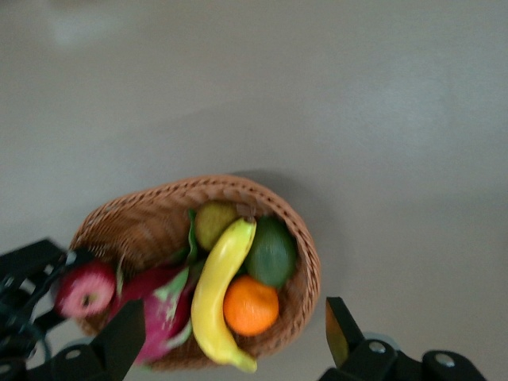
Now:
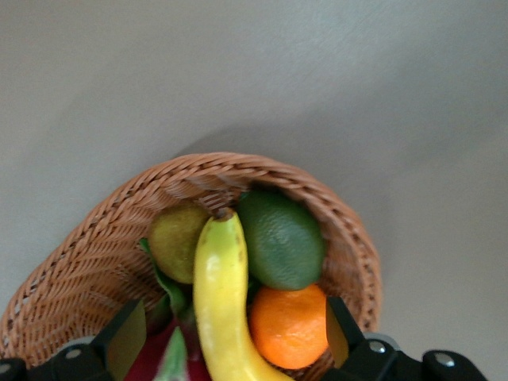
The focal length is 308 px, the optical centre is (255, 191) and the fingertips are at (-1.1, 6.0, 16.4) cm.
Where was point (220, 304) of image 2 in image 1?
[221, 267]
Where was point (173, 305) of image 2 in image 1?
[188, 256]
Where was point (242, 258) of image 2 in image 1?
[246, 250]
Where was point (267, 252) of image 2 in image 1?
[260, 254]
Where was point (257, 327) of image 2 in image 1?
[231, 294]
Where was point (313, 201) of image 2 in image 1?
[300, 241]
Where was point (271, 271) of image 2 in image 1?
[257, 266]
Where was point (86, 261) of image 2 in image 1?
[156, 204]
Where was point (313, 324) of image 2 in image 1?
[263, 311]
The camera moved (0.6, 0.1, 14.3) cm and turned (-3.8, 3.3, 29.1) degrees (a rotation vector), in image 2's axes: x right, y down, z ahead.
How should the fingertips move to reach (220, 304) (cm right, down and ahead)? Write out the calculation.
Match in image 1: (221, 267)
Lens distortion: small
Without the rotation = (221, 267) rotated by (3.8, -3.3, -29.1) degrees = (240, 258)
Disparity in y = 258 − 304 = -46 px
Pixels from centre = 258 − 191 = 67 px
Depth = (focal length × move down − pixels from centre × move ahead) / disparity = (308 × 0.1 − 67 × 14.3) / (-46) = (30.8 − 958.1) / (-46) = -927.3 / (-46) = 20.2 cm
Right of the camera = (x − centre x) × depth / focal length = (220 − 255) × 20.2 / 308 = -2.3 cm
Down from the camera = (y − centre y) × depth / focal length = (304 − 191) × 20.2 / 308 = 7.4 cm
Offset = (right, down, depth) − fingertips = (-2.3, 7.4, 20.2) − (-1.1, 6.0, 16.4) = (-1.2, 1.4, 3.8) cm
Between the fingers? no
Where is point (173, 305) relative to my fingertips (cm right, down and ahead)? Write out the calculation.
Match in image 1: (188, 256)
Lens distortion: small
Without the rotation = (188, 256) rotated by (3.8, -3.3, -29.1) degrees = (206, 265)
Disparity in y = 265 − 305 = -40 px
Pixels from centre = 265 − 191 = 74 px
Depth = (focal length × move down − pixels from centre × move ahead) / disparity = (308 × 0.1 − 74 × 14.3) / (-40) = (30.8 − 1058.2) / (-40) = -1027.4 / (-40) = 25.7 cm
Right of the camera = (x − centre x) × depth / focal length = (173 − 255) × 25.7 / 308 = -6.8 cm
Down from the camera = (y − centre y) × depth / focal length = (305 − 191) × 25.7 / 308 = 9.5 cm
Offset = (right, down, depth) − fingertips = (-6.8, 9.5, 25.7) − (-1.1, 6.0, 16.4) = (-5.7, 3.5, 9.3) cm
Between the fingers? no
